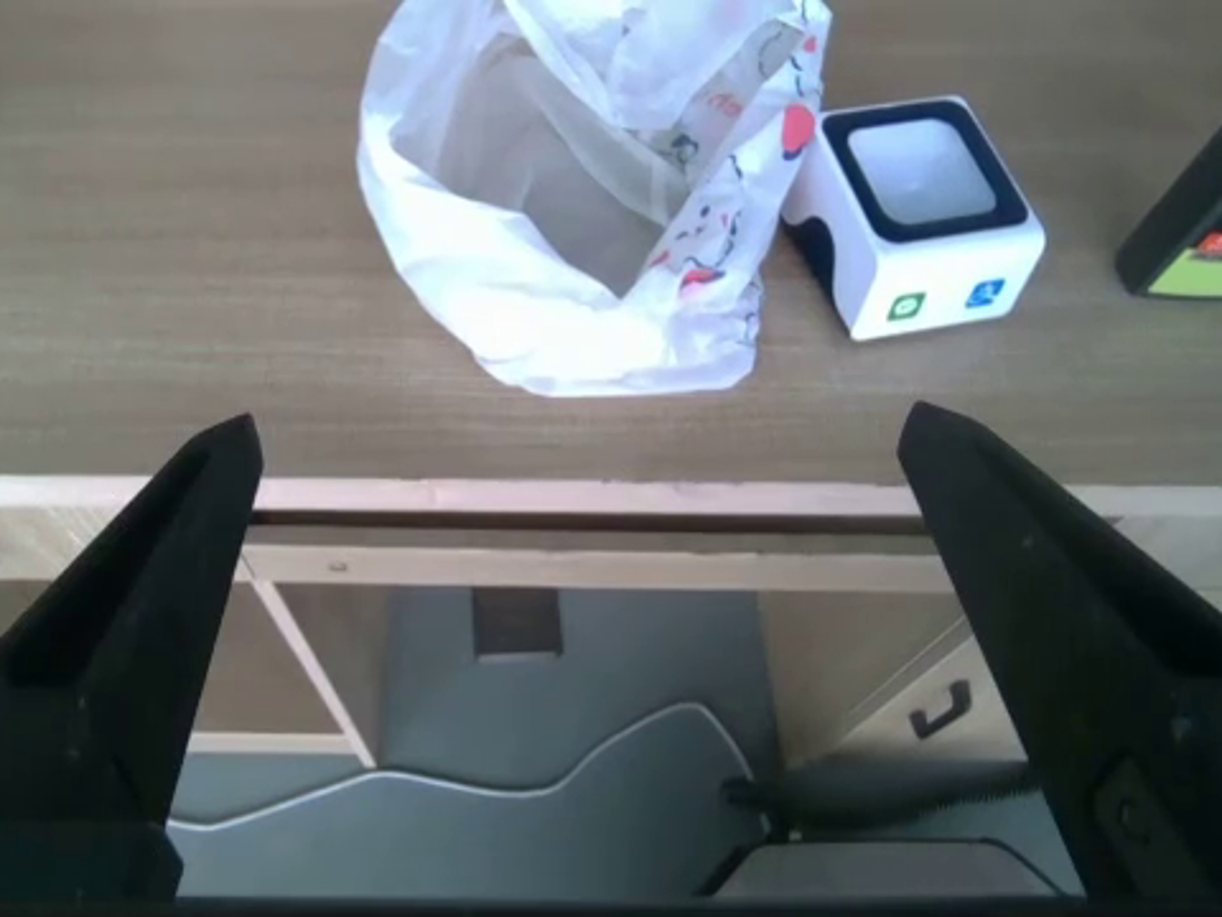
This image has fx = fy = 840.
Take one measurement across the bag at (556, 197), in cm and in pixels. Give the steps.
Physical size ≈ 21.1 cm
Edges: (365, 197), (782, 197)
Size in the image = 782 - 365 = 417 px
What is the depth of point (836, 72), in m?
0.587
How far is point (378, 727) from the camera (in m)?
1.019
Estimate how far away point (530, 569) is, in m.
0.515
